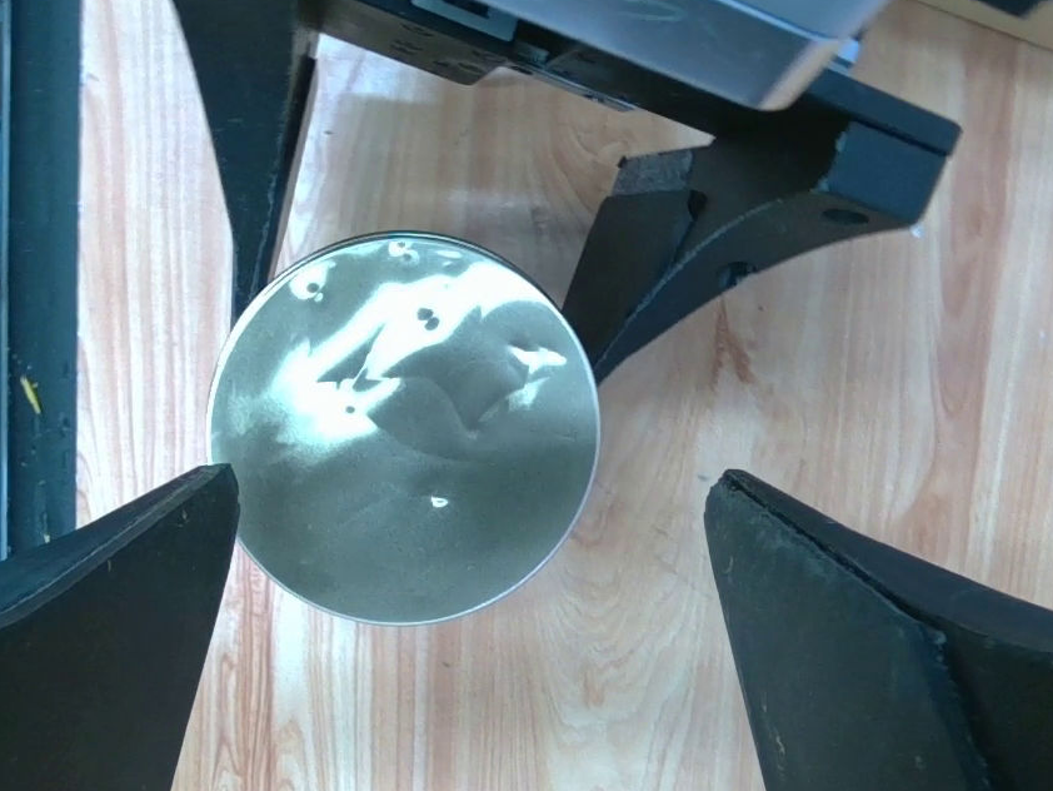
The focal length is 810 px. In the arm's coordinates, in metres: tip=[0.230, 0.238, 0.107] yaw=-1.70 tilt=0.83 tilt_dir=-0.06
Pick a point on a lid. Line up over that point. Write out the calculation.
Lid: at (405, 431)
Where the gripper would land: (471, 477)
Error right in the image ≈ -0.013 m
Error up in the image ≈ 0.010 m
Image right, in the arm's axes = (cos(yaw), sin(yaw)) = (cos(-1.70), sin(-1.70)) = (-0.129, -0.992)
Image up, in the arm's axes = (-sin(yaw), cos(yaw)) = (0.992, -0.129)
Move = error right * image right + error up * image up = -0.013 * (-0.129, -0.992) + 0.010 * (0.992, -0.129) = (0.012, 0.012) m
Target = tip + move = (0.230, 0.238) + (0.012, 0.012) = (0.242, 0.250) m
Length of the move = sqrt(0.012^2 + 0.012^2) = 0.017 m
Lined up before moving (within 0.02 m)? 0.017 < 0.02, so yes
